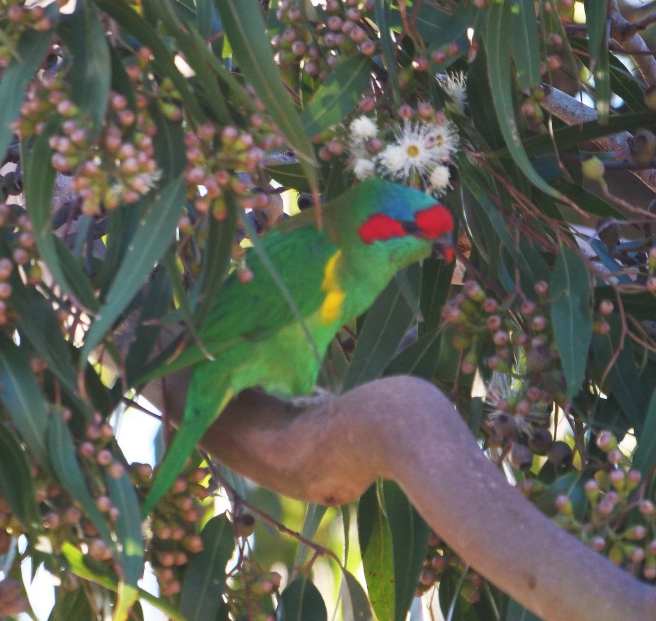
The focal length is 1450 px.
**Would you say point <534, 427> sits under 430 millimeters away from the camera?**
No.

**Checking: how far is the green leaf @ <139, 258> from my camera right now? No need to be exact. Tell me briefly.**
536 millimeters, roughly.

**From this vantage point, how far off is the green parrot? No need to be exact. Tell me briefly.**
Estimated at 701 millimeters.

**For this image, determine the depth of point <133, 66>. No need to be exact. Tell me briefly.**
That's 572 millimeters.

